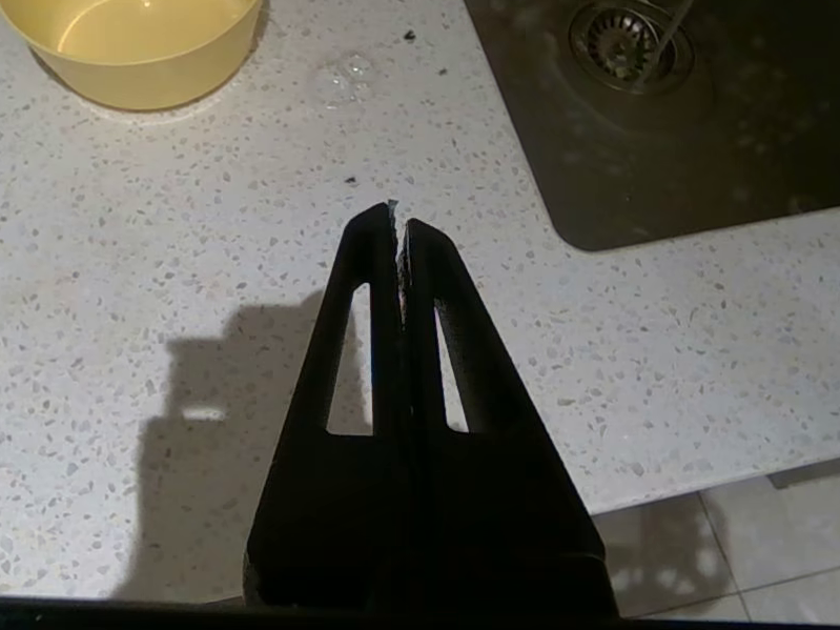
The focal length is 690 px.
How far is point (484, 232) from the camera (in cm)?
30.7
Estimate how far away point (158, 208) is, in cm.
30.0
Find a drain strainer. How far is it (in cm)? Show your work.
Location: (620, 23)
Endpoints: (569, 30), (691, 61)
Apparent size = √((691 - 569)² + (61 - 30)²) = 126 px
Real size ≈ 11.5 cm
Depth = focal length × real size / apparent size = 690 × 11.5 / 126 = 63.0 cm
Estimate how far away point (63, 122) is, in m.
0.319
